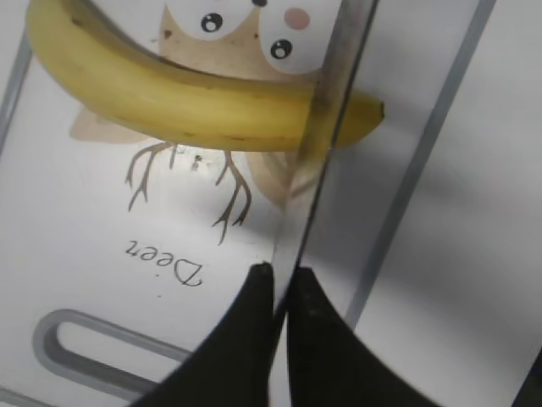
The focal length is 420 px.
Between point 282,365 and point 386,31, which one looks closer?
point 282,365

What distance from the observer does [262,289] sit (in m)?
0.103

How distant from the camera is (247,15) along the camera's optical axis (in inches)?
8.85

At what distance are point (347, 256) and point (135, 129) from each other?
13.6 cm

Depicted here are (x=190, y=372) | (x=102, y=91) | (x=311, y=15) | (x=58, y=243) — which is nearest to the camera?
(x=190, y=372)

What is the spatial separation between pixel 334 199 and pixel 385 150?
0.040 m

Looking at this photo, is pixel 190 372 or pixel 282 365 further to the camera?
pixel 282 365

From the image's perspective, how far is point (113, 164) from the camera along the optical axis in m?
0.237

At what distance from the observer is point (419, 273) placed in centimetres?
24.6

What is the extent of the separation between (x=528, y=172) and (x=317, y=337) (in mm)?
210

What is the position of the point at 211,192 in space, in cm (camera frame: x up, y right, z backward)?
(-0.2, -3.4, -23.8)

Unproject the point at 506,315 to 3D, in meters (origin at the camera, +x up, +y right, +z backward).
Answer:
(-0.075, 0.140, -0.250)

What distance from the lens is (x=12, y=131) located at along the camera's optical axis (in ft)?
0.777

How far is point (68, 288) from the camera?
0.248 meters

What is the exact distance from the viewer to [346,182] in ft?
0.780

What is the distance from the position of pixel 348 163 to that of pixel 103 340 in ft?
0.590

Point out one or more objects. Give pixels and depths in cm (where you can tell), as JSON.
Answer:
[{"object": "blade", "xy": [327, 153]}, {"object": "banana", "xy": [195, 106], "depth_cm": 19.2}]

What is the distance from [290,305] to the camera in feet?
0.335
